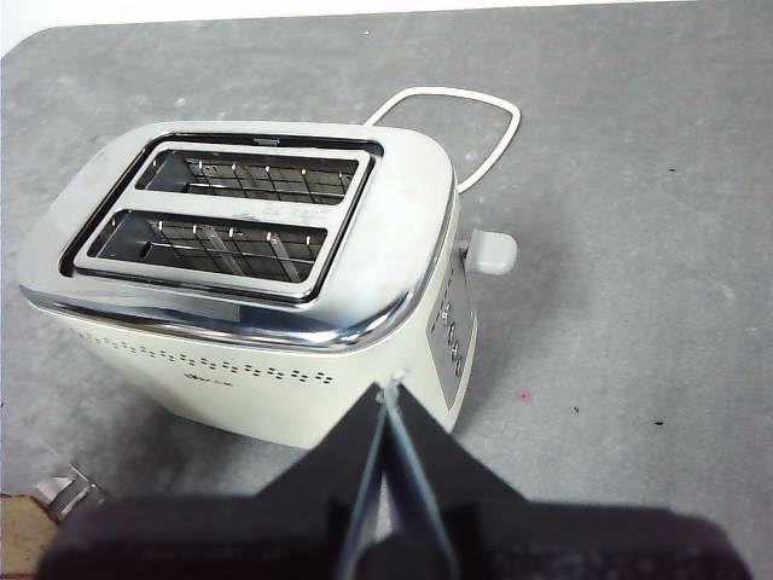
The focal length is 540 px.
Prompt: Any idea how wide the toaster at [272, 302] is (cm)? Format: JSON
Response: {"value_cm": 26.4}

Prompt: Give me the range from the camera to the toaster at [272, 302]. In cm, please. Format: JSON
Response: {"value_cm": 26.6}

